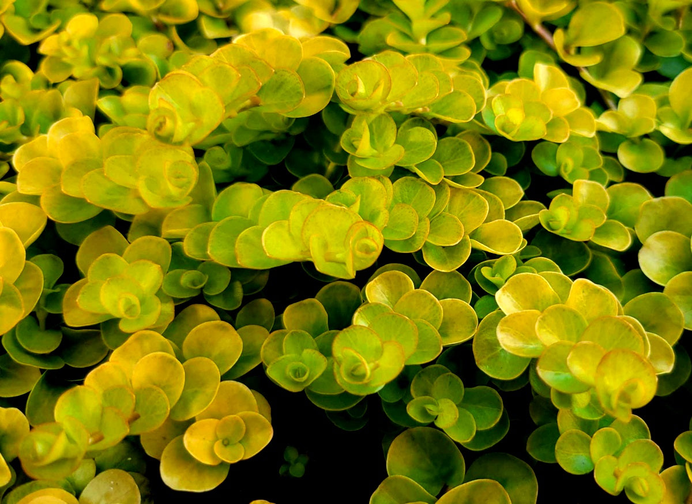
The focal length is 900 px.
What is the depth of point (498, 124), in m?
0.25
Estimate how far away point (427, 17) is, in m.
0.28
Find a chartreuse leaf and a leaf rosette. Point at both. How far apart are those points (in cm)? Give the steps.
Chartreuse leaf: at (426, 459), depth ≈ 22.0 cm
Leaf rosette: at (584, 342), depth ≈ 19.3 cm
Gap across the image ≈ 4.4 cm
Depth gap = 22.0 − 19.3 = 2.7 cm
Total distance = √(gap across the image² + depth gap²) = √(4.4² + 2.7²) = 5.2 cm
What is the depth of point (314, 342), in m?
0.22
